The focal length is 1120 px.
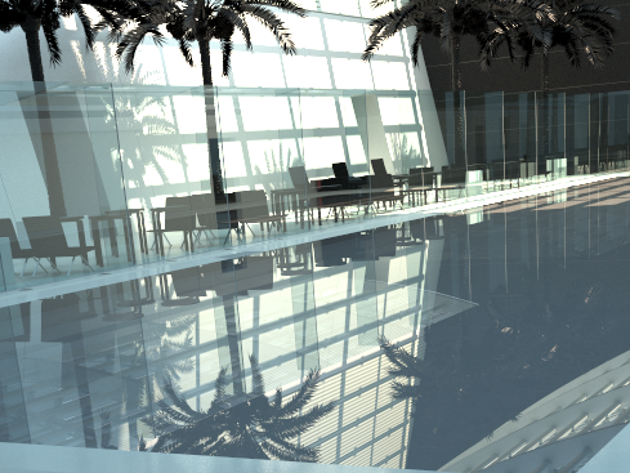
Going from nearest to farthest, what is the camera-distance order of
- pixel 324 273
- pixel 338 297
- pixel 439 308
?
1. pixel 439 308
2. pixel 338 297
3. pixel 324 273

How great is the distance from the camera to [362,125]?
25.1m

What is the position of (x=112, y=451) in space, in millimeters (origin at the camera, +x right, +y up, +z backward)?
(-1102, -1135, -6030)

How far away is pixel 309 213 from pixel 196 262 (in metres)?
5.15

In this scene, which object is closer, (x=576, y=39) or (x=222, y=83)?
(x=222, y=83)

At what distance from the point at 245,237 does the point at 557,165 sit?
18615mm

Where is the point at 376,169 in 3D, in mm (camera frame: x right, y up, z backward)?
(1336, 1378, -25616)

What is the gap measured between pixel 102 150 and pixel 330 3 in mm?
23401

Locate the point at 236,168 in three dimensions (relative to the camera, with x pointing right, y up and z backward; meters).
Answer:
(-1.37, 1.14, -20.64)

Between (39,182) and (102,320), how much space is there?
4835mm

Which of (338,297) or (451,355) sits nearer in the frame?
(451,355)

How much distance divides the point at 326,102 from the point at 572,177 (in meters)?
17.0

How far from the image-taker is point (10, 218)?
1562 cm

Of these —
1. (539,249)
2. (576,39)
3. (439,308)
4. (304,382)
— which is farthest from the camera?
(576,39)

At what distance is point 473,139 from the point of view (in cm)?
3070

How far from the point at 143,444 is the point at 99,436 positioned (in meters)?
0.41

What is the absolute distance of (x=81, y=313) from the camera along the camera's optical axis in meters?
12.6

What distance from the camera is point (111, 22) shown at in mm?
24506

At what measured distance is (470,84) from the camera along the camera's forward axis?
44715 millimetres

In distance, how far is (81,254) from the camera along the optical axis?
55.2ft

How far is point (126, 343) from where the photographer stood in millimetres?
10071

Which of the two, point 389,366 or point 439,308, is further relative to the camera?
point 439,308

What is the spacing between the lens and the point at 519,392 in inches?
267
